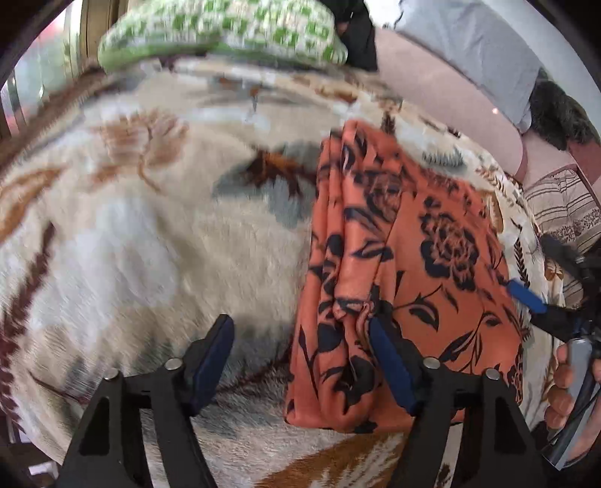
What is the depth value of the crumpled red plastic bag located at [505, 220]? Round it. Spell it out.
Not in this picture
